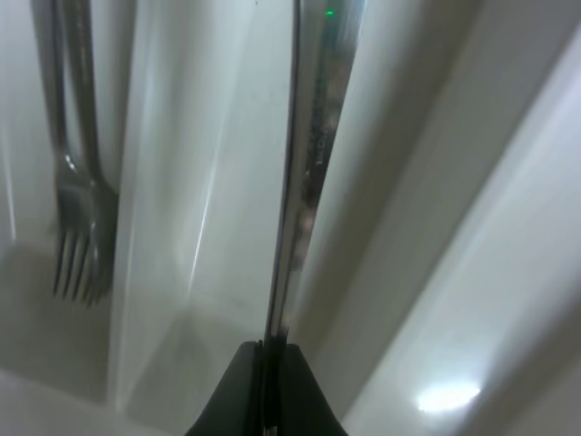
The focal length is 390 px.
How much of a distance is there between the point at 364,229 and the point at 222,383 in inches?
4.34

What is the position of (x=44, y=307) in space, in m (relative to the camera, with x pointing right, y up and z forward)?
(-0.130, -0.047, 0.198)

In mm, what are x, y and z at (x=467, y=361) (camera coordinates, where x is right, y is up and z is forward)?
(84, -68, 191)

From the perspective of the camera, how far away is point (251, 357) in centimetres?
8.1

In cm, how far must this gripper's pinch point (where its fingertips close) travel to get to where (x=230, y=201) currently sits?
9.1

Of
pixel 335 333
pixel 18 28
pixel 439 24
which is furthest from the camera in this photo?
pixel 335 333

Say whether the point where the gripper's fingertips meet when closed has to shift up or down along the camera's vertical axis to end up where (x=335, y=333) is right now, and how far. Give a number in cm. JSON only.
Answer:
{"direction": "down", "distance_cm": 2.3}

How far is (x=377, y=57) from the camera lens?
0.137 meters

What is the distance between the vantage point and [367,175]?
6.20 inches

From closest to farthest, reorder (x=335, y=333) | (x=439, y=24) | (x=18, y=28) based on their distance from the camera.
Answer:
1. (x=439, y=24)
2. (x=18, y=28)
3. (x=335, y=333)

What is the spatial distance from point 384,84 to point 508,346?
132mm

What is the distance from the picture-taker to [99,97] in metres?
0.160

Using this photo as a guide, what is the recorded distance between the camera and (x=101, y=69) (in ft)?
0.506

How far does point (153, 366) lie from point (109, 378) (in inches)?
0.83

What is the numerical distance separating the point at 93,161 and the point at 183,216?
0.156ft

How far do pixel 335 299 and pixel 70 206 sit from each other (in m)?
0.136

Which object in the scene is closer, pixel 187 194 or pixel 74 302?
pixel 187 194

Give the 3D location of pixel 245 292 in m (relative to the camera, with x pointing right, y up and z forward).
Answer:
(-0.023, -0.037, 0.194)

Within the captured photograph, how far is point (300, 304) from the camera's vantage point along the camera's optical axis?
192mm

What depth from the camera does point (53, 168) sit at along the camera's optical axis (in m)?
0.180

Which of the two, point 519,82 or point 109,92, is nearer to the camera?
point 519,82

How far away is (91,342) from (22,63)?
0.440ft

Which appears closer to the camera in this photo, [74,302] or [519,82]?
[519,82]

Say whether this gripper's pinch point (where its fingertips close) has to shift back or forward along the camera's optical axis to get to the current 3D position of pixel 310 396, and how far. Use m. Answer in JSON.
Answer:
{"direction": "back", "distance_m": 0.028}

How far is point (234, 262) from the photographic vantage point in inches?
7.35

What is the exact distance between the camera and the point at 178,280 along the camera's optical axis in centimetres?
19.4

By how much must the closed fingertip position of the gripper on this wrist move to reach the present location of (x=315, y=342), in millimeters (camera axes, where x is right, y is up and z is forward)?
(18, -29, 107)
